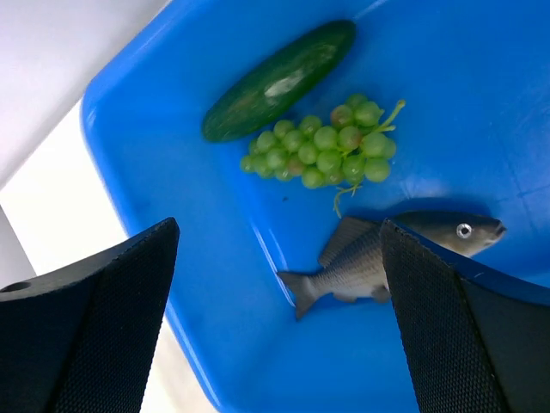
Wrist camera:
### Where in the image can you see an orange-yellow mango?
orange-yellow mango not found

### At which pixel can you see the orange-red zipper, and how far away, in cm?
not visible

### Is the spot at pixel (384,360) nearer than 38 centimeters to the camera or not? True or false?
true

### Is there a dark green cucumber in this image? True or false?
true

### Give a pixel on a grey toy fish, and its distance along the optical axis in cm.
(359,263), 28.3 centimeters

